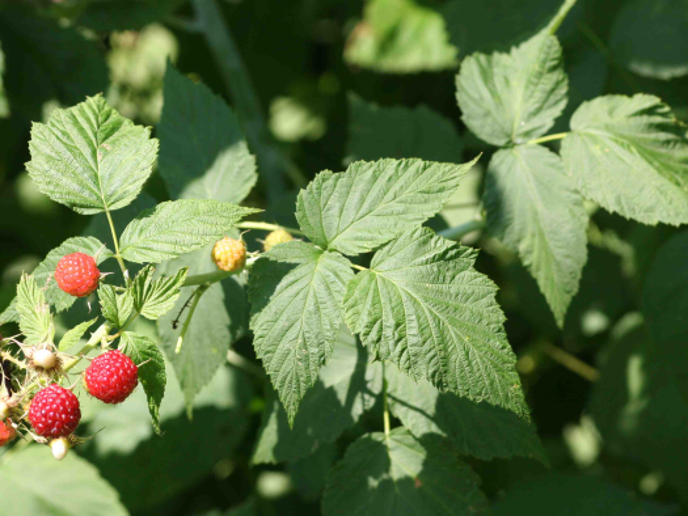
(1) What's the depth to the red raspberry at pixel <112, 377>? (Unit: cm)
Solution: ~25.4 cm
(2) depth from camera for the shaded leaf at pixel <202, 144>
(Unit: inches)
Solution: ~13.1 in
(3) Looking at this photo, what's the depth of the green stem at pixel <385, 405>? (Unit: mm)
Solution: ~326 mm
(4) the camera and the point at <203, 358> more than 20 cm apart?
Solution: yes
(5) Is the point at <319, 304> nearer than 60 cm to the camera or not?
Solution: yes
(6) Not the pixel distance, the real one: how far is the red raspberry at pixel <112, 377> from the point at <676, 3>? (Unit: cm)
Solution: ~28.4 cm
